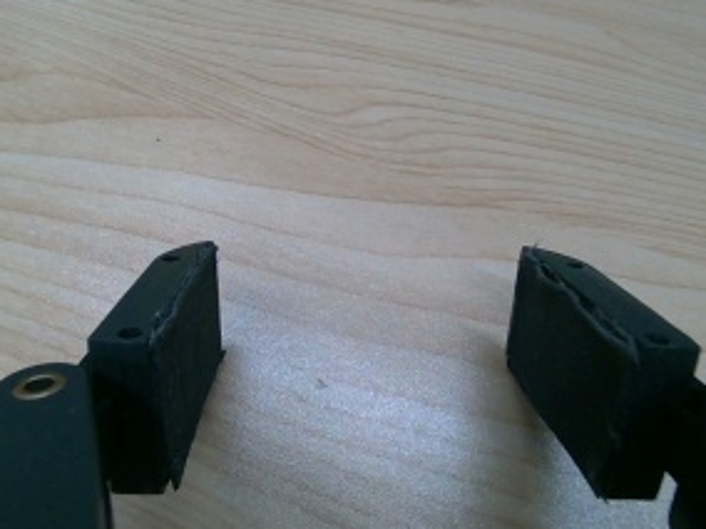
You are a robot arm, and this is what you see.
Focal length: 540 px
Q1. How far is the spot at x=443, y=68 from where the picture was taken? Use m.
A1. 0.17

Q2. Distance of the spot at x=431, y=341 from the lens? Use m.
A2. 0.11

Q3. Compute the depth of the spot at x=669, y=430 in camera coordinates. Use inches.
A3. 3

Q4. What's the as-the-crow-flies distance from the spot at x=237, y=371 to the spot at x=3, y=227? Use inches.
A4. 3

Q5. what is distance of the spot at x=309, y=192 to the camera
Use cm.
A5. 13

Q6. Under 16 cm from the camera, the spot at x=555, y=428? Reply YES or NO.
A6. YES

